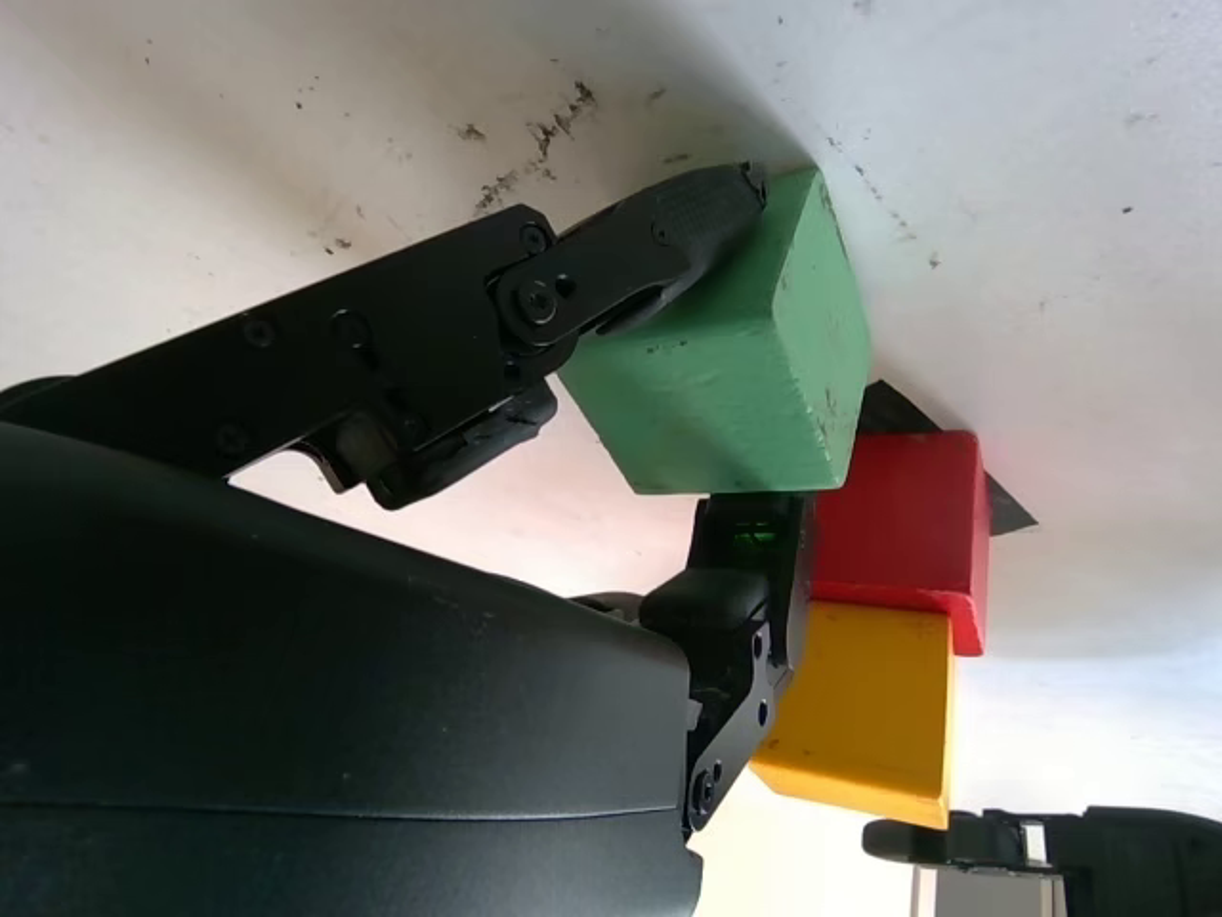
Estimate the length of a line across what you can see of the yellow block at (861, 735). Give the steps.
True size: about 5.0 cm
Edges: (846, 806), (889, 610)
Size in the image = sqrt((889 - 846)^2 + (806 - 610)^2) = 201 px
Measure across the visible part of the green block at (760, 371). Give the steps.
True size: about 6.2 cm
Edges: (628, 482), (855, 293)
Size in the image = sqrt((855 - 628)^2 + (482 - 293)^2) = 295 px
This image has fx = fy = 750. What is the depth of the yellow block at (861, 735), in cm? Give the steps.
Distance = focal length * true size / size in the image = 750 * 5.0 / 201 = 18.7 cm
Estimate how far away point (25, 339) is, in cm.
31.7
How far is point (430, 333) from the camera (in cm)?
8.7
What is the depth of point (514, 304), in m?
0.093
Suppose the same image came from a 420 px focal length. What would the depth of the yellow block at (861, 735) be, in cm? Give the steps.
Distance = focal length * true size / size in the image = 420 * 5.0 / 201 = 10.4 cm
